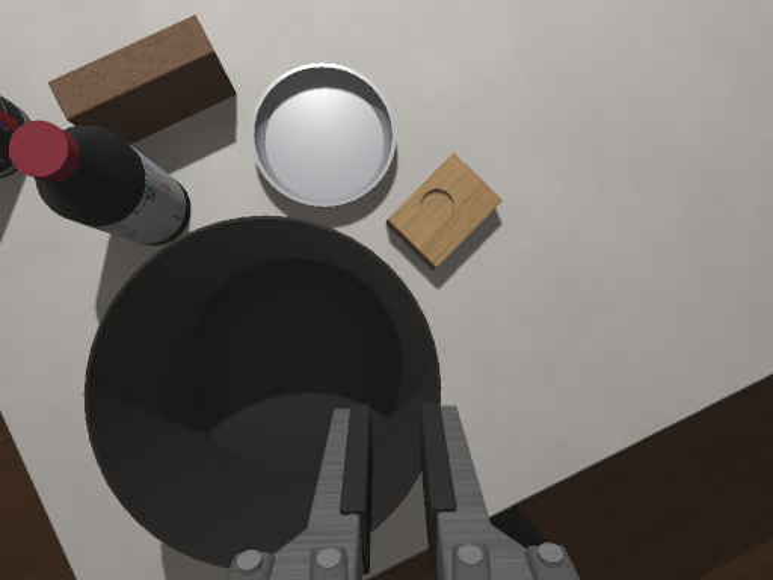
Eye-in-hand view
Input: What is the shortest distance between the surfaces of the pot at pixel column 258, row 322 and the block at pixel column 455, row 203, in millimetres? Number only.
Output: 44
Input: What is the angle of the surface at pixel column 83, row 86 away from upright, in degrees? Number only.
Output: 90
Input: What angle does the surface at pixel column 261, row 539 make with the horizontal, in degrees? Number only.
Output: 89
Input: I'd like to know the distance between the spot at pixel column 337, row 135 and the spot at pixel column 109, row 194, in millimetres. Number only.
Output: 198
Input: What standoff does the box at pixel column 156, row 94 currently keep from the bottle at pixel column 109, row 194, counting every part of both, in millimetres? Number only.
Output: 26
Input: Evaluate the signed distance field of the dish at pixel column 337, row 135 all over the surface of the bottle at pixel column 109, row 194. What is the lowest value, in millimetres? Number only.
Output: 63
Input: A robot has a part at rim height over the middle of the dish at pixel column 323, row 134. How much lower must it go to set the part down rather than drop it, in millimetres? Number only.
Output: 20
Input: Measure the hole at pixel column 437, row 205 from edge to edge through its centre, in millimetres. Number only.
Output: 27
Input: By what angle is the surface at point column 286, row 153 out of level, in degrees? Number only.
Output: 0
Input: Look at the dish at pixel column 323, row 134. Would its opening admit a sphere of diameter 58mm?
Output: yep
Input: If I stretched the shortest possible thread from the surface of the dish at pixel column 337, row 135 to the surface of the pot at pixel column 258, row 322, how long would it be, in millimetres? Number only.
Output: 37
